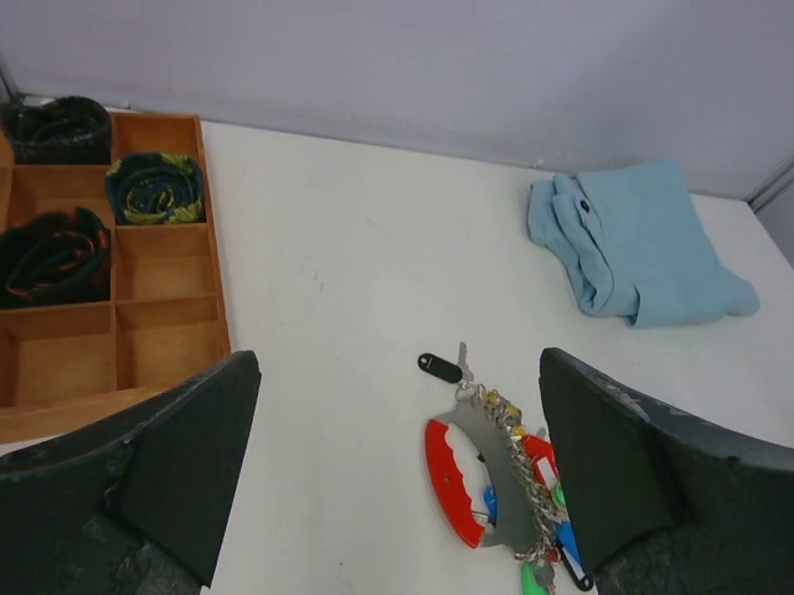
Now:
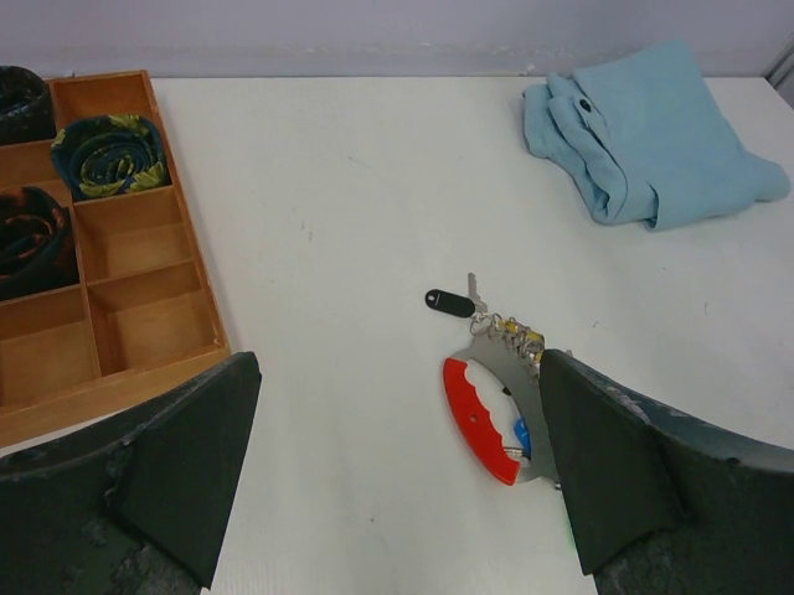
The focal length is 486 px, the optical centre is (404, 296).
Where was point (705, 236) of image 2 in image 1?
[679, 339]
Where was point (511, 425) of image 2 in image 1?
[482, 491]
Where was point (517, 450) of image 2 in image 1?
[484, 515]
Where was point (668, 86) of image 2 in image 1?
[659, 199]
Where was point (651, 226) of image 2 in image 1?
[632, 323]
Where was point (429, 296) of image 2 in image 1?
[422, 359]
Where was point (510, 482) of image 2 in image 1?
[474, 545]
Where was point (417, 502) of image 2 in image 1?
[385, 552]
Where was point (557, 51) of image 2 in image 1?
[566, 152]
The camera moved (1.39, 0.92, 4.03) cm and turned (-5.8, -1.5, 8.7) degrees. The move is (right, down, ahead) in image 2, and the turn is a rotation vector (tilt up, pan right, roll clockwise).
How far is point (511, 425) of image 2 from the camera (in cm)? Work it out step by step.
Same point in image 1: (482, 491)
Lens distortion: small
Corrected for the turn = (482, 491) rotated by (5.8, 1.5, -8.7) degrees = (516, 423)
Shift in x = 516 − 511 = 5 px, too small to triangulate
Estimated depth ≈ 40.9 cm
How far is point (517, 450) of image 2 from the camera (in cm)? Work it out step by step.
Same point in image 1: (484, 515)
Lens distortion: small
Corrected for the turn = (484, 515) rotated by (5.8, 1.5, -8.7) degrees = (521, 445)
Shift in y = 445 − 450 = -5 px, too small to triangulate
Estimated depth ≈ 39.4 cm
